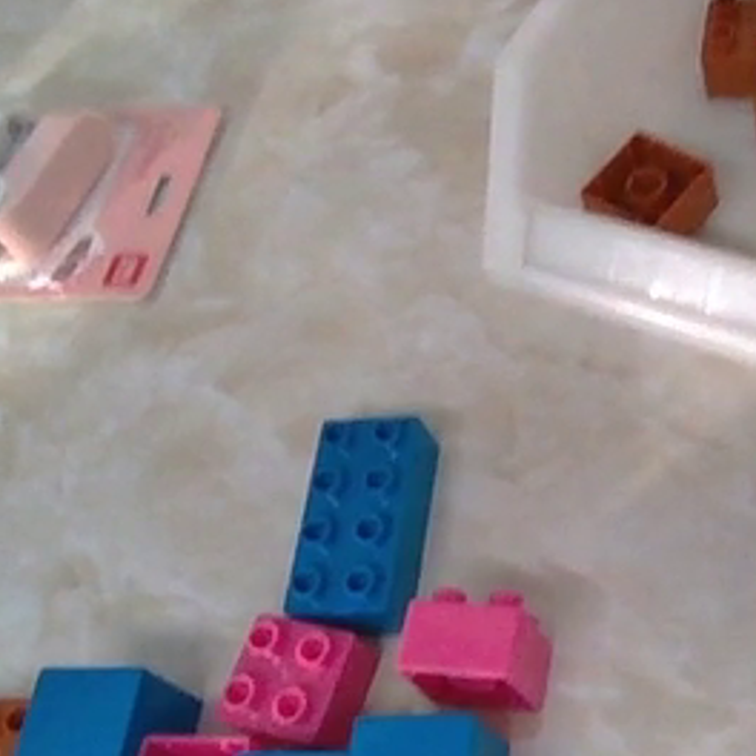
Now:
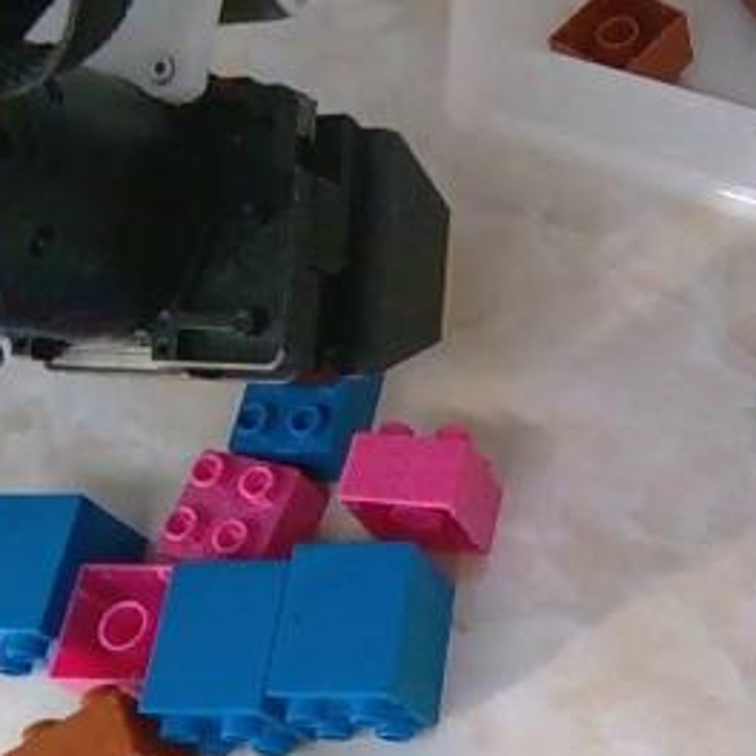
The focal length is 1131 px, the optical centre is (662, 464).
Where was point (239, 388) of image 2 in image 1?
[289, 546]
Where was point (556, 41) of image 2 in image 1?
[588, 194]
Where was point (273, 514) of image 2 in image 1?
[330, 679]
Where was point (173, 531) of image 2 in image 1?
[232, 700]
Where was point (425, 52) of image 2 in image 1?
[454, 197]
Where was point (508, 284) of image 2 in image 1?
[547, 434]
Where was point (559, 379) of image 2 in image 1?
[603, 530]
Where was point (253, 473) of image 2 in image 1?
[310, 640]
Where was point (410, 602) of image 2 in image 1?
out of view
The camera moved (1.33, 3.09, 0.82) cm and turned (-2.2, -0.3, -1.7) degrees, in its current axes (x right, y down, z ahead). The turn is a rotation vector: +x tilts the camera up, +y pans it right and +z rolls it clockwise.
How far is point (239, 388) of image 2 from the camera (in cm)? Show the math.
In image 1: (289, 546)
Lens distortion: small
Without the rotation = (289, 546) rotated by (2.2, 0.3, 1.7) degrees = (295, 491)
Shift in y = 491 - 388 = 103 px
Pixels from centre = 491 - 464 = 27 px
Depth = (focal length · move down - pixels from centre · move ahead) / shift = (1131 · 3.09 - 27 · 0.82) / 103 = (3494.79 - 22.14) / 103 = 3472.65 / 103 = 33.7 cm
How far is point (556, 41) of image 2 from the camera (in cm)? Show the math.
In image 1: (588, 194)
Lens distortion: small
Without the rotation = (588, 194) rotated by (2.2, 0.3, 1.7) degrees = (602, 146)
Shift in y = 146 - 41 = 105 px
Pixels from centre = 146 - 464 = -318 px
Depth = (focal length · move down - pixels from centre · move ahead) / shift = (1131 · 3.09 - (-318) · 0.82) / 105 = (3494.79 - (-260.76)) / 105 = 3755.55 / 105 = 35.8 cm
